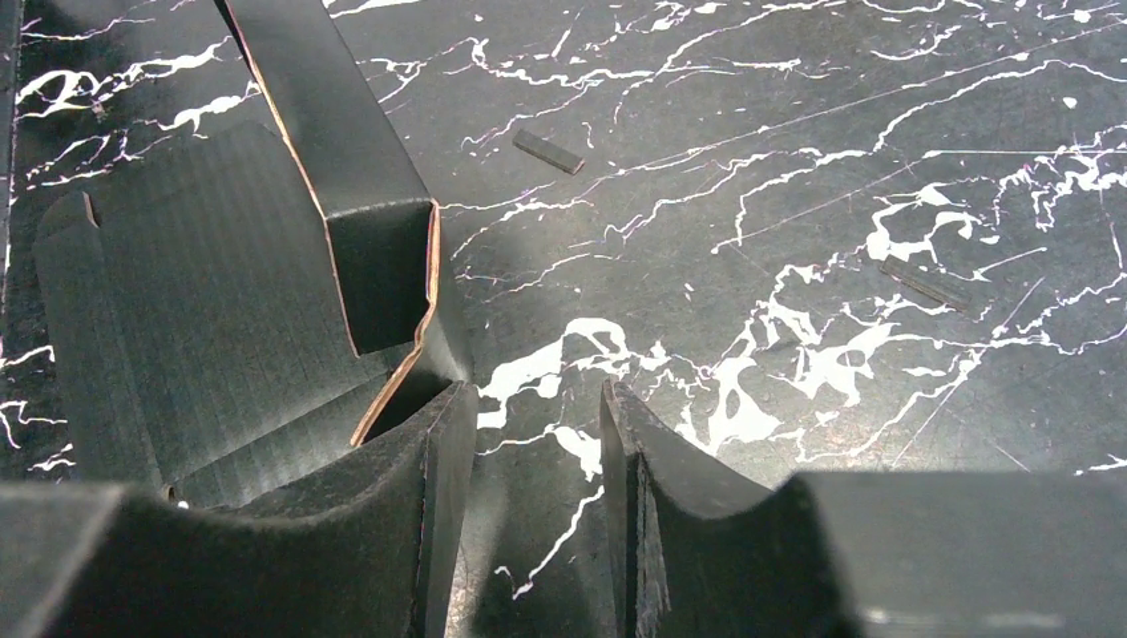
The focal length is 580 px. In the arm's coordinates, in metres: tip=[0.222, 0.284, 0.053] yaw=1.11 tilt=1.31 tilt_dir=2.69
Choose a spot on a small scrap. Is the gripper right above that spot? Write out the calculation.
Small scrap: at (533, 145)
Spot straight below the gripper: (547, 431)
Offset right in the image ~ -0.005 m
Offset up in the image ~ 0.114 m
Image right, in the arm's axes = (cos(yaw), sin(yaw)) = (cos(1.11), sin(1.11)) = (0.445, 0.896)
Image up, in the arm's axes = (-sin(yaw), cos(yaw)) = (-0.896, 0.445)
Move = offset right * image right + offset up * image up = -0.005 * (0.445, 0.896) + 0.114 * (-0.896, 0.445) = (-0.104, 0.046) m
New position = tip + move = (0.222, 0.284) + (-0.104, 0.046) = (0.118, 0.330) m
Distance to move = sqrt((-0.104)**2 + 0.046**2) = 0.114 m
Lined up (within 0.02 m)? 0.114 >= 0.02, so no
